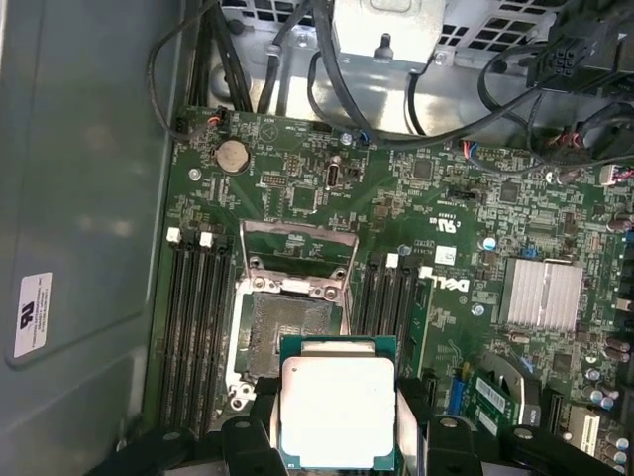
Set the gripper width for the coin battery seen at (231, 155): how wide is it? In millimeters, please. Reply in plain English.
A gripper closing on the coin battery seen at (231, 155) needs an opening of about 22 millimeters.

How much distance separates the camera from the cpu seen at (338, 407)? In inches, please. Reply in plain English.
Looking through the camera, the cpu seen at (338, 407) is about 5.6 inches away.

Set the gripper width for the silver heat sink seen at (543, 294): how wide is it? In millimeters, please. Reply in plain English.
Measured across, the silver heat sink seen at (543, 294) comes to 46 millimeters.

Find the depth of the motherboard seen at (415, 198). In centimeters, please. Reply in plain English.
In camera coordinates, the motherboard seen at (415, 198) has a depth of 25.7 centimeters.

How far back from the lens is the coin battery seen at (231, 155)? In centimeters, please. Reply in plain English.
The camera sees the coin battery seen at (231, 155) at a depth of 25.0 centimeters.

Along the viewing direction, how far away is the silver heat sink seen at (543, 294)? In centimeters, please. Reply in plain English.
The silver heat sink seen at (543, 294) sits 24.7 centimeters from the camera.

